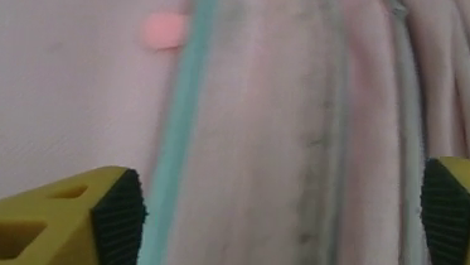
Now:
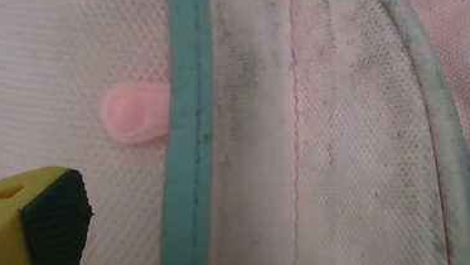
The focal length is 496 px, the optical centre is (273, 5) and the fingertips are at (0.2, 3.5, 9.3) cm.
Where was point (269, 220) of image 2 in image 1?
[237, 95]
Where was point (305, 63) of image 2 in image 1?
[269, 12]
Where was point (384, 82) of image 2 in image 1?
[310, 25]
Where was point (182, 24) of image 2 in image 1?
out of view
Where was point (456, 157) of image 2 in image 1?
[340, 64]
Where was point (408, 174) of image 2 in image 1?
[317, 69]
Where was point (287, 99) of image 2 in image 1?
[257, 29]
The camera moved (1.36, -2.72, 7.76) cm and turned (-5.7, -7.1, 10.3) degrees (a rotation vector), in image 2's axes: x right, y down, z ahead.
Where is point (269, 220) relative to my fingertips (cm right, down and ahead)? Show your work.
In image 1: (237, 95)
Lens distortion: small
With the camera's turn undone = (237, 95) rotated by (5.7, 7.1, -10.3) degrees = (310, 44)
Shift in y = 44 - 220 = -176 px
Pixels from centre = 44 - 5 = 39 px
Depth = (focal length * move down - pixels from centre * move ahead) / shift = (496 * (-2.72) - 39 * 7.76) / (-176) = (-1349.12 - 302.64) / (-176) = -1651.76 / (-176) = 9.4 cm
Right of the camera = (x - centre x) * depth / focal length = (269 - 273) * 9.4 / 496 = -0.1 cm
Down from the camera = (y - centre y) * depth / focal length = (220 - 5) * 9.4 / 496 = 4.1 cm
From the fingertips = (right, down, depth) - fingertips = (-0.1, 4.1, 9.4) - (0.2, 3.5, 9.3) = (-0.3, 0.6, 0.1) cm
Between the fingers? yes
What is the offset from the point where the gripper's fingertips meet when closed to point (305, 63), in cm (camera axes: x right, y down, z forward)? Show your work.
In image 1: (269, 12)
Lens distortion: small
With the camera's turn undone = (269, 12) rotated by (5.7, 7.1, -10.3) degrees = (327, -42)
Shift in y = -42 - 63 = -105 px
Pixels from centre = -42 - 5 = -47 px
Depth = (focal length * move down - pixels from centre * move ahead) / shift = (496 * (-2.72) - (-47) * 7.76) / (-105) = (-1349.12 - (-364.72)) / (-105) = -984.4 / (-105) = 9.4 cm
Right of the camera = (x - centre x) * depth / focal length = (305 - 273) * 9.4 / 496 = 0.6 cm
Down from the camera = (y - centre y) * depth / focal length = (63 - 5) * 9.4 / 496 = 1.1 cm
From the fingertips = (right, down, depth) - fingertips = (0.6, 1.1, 9.4) - (0.2, 3.5, 9.3) = (0.4, -2.4, 0.1) cm
Between the fingers? no
